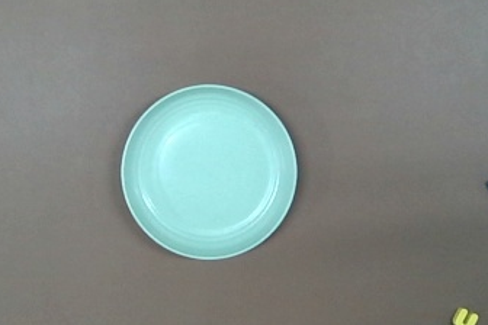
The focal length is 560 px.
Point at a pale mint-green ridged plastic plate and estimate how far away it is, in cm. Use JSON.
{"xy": [208, 173], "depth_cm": 66.4}
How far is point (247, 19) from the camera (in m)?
0.66
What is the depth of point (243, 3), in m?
0.66
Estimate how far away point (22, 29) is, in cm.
66.1
